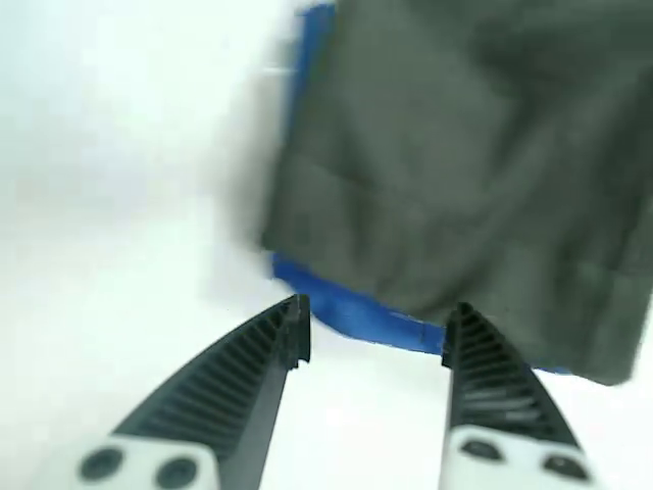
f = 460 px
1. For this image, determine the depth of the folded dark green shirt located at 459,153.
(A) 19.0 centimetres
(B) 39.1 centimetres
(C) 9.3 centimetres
A
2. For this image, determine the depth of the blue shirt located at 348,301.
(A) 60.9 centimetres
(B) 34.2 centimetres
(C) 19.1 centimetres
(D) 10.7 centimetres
C
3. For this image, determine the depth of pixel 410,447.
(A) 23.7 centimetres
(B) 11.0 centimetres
A
